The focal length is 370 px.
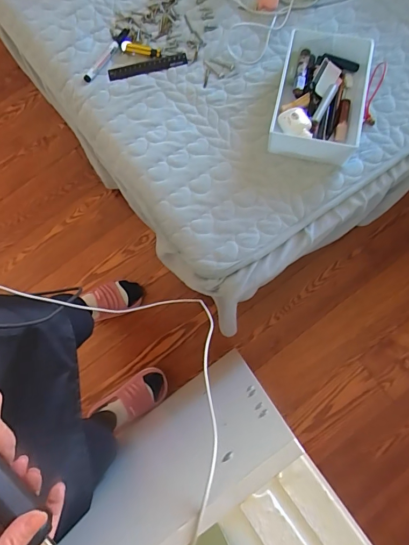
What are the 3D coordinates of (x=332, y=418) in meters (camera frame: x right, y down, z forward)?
(0.350, 0.397, 1.034)

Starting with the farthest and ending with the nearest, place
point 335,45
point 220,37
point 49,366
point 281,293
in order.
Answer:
point 281,293
point 220,37
point 335,45
point 49,366

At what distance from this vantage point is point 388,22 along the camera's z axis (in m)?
0.714

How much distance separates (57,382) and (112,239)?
2.129ft

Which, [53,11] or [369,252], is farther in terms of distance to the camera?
[369,252]

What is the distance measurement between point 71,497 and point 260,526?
265 mm

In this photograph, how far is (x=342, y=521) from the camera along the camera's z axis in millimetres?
322

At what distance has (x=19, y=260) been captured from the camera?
3.619 feet

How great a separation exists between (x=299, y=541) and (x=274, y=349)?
30.82 inches

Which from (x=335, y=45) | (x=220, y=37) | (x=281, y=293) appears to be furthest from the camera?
(x=281, y=293)

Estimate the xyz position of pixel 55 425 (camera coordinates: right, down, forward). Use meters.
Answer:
(-0.192, 0.197, 0.483)

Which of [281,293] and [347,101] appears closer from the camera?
[347,101]

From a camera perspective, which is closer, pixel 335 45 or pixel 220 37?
pixel 335 45

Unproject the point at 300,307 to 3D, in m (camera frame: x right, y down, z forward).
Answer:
(0.276, 0.098, 1.070)

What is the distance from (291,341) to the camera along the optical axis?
3.550ft

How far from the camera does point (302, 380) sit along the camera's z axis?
1057mm

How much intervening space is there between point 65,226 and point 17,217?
0.512 ft

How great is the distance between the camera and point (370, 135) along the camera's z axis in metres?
0.656

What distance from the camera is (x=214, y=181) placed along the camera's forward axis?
2.126 ft

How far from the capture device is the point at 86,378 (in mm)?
1058

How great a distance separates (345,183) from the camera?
637 mm

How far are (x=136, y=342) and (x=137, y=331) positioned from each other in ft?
0.109

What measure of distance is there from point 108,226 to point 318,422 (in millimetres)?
818
